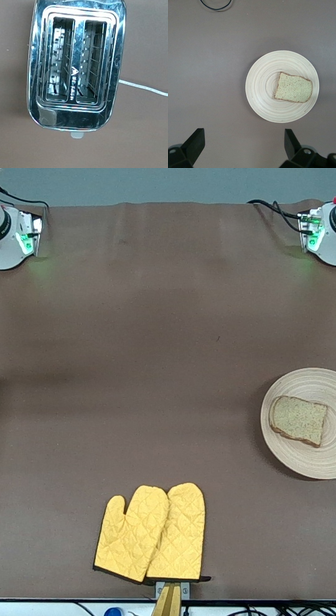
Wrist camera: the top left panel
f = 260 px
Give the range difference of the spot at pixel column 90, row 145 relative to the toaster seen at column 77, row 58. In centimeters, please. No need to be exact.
22 cm
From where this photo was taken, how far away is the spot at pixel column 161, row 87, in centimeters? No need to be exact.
65 cm
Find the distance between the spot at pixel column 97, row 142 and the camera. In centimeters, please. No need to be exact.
65 cm
